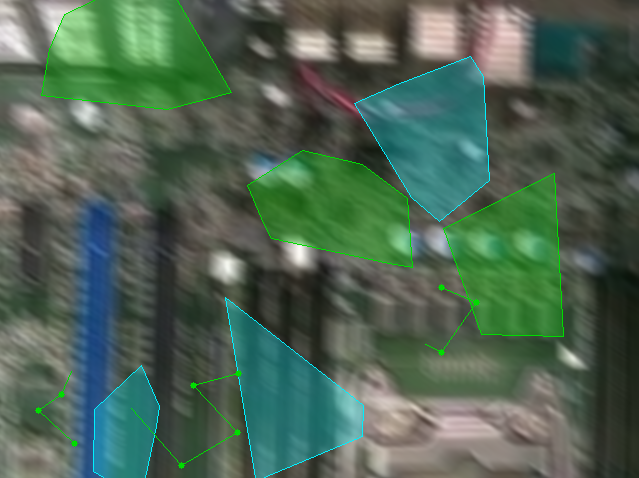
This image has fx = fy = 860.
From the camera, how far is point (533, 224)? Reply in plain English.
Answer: Depth: 29.2 cm.
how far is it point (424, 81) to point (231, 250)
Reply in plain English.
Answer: I get 8.3 cm.
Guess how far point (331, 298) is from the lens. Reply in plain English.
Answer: Point (331, 298) sits about 27.7 cm away.
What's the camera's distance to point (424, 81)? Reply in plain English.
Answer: 28.6 cm, roughly.
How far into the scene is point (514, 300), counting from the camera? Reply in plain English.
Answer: Somewhere near 28.4 cm.
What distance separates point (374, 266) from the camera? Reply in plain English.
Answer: Depth: 28.1 cm.
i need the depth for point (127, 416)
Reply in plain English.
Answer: Estimated at 26.2 cm.
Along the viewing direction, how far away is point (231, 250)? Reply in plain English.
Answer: About 27.3 cm.
